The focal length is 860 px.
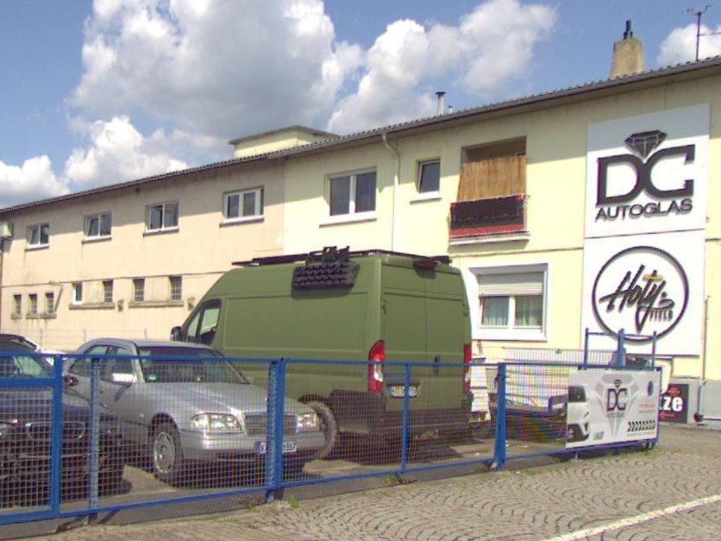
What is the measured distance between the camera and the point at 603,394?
1270 centimetres

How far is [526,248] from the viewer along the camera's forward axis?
22006 mm

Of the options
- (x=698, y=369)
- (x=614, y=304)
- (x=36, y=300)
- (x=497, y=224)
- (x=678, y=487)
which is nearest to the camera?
(x=678, y=487)

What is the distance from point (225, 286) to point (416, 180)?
12.6 m

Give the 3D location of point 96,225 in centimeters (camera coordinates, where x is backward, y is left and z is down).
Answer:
(-3565, 1127, -193)

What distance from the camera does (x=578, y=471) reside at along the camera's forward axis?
10.9m

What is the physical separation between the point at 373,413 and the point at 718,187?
1325 cm

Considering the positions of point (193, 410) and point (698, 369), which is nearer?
point (193, 410)

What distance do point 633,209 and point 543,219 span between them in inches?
80.1

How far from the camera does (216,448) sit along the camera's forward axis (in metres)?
7.08

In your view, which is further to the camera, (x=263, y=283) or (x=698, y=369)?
(x=698, y=369)

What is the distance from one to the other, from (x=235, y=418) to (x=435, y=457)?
4802 millimetres

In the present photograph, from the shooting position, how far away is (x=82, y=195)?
34088 millimetres

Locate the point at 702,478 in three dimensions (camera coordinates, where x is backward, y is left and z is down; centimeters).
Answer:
(-1098, -396, 240)

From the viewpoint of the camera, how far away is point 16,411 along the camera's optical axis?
5493 millimetres

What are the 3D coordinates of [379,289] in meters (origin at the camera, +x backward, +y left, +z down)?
(-10.45, -0.18, 0.22)

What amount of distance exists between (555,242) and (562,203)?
0.88 m

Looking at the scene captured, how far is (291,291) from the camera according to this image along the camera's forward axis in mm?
11363

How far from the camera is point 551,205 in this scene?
21.7m

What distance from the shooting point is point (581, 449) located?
1323 centimetres

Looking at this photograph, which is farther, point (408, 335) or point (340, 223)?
point (340, 223)

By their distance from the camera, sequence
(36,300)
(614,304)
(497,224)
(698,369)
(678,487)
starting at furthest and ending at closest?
(36,300)
(497,224)
(614,304)
(698,369)
(678,487)

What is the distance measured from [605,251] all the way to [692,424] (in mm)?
4028
